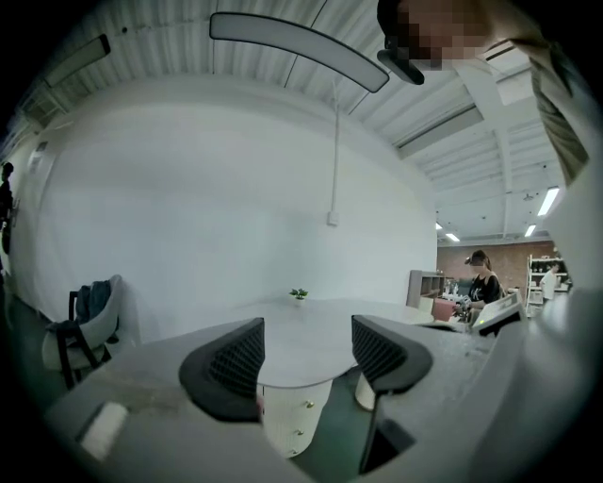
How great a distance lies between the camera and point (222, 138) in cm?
70.6

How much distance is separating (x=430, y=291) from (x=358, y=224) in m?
1.245

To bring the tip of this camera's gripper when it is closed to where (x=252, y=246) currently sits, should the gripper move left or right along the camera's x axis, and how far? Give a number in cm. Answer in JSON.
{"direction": "left", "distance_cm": 30.5}

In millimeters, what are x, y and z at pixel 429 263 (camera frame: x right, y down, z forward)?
(1698, 266, 1597)

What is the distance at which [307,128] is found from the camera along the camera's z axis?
37.39 inches

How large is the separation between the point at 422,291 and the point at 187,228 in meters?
2.191

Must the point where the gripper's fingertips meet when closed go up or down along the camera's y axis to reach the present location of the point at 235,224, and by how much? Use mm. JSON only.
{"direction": "up", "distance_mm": 161}

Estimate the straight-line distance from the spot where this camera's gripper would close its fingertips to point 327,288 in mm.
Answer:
877

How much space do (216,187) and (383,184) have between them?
4.677 ft

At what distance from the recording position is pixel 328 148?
1.011m

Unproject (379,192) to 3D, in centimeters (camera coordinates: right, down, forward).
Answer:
(68.8, -48.5, 121.1)

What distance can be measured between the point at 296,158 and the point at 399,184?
1238mm

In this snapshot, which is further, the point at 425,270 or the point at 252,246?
the point at 425,270

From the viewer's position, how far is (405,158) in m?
1.377

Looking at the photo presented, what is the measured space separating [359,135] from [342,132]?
233 mm

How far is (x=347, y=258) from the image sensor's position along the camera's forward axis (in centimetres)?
101.7

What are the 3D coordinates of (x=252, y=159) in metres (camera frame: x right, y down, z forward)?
(-0.331, -0.528, 0.782)

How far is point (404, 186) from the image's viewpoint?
142.2 cm

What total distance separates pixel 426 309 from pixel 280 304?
1.426 metres

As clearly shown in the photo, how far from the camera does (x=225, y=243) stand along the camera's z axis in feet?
2.332

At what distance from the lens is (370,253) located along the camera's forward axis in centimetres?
111.7

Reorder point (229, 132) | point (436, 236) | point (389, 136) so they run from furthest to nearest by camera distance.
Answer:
1. point (436, 236)
2. point (389, 136)
3. point (229, 132)

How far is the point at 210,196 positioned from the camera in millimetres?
683

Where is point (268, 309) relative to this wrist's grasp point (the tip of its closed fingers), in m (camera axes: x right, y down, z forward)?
(-0.215, 0.313, 0.631)

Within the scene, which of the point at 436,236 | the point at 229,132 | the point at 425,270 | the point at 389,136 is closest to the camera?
the point at 229,132

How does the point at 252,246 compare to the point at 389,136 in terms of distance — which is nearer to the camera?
the point at 252,246
